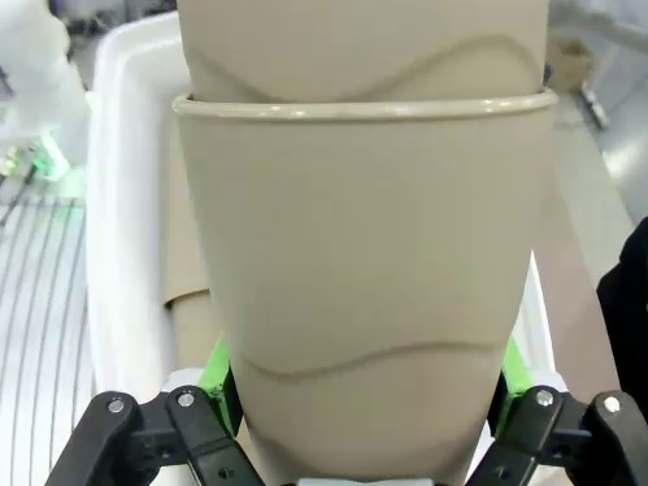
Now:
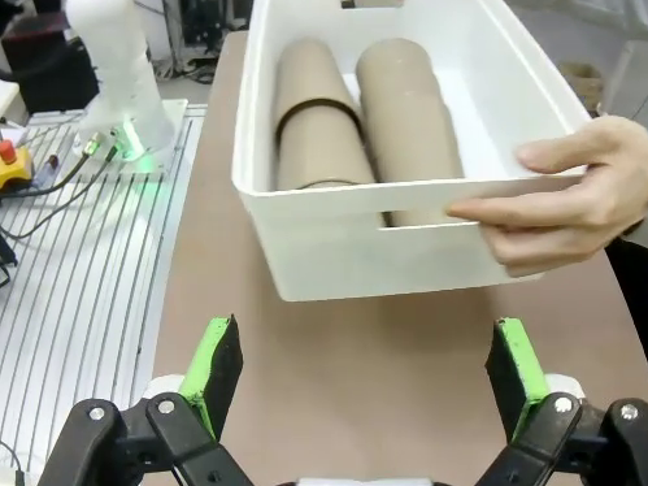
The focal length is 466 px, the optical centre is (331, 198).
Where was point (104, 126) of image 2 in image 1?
[22, 140]
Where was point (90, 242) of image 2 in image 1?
[12, 285]
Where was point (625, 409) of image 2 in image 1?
on the gripper
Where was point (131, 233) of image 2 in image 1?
[56, 276]
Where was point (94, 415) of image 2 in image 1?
on the gripper
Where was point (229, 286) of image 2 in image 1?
hidden
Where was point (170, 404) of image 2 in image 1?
on the gripper
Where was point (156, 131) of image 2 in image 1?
[83, 145]
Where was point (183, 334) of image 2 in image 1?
hidden
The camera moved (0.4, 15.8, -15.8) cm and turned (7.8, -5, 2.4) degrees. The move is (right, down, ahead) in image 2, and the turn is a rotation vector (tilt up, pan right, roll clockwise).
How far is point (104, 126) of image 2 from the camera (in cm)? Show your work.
Match in image 1: (22, 140)
Lens distortion: too large to triangulate
Estimated depth ≈ 84.2 cm
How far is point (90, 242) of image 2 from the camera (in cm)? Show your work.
Match in image 1: (12, 285)
Lens distortion: too large to triangulate
Estimated depth ≈ 75.7 cm
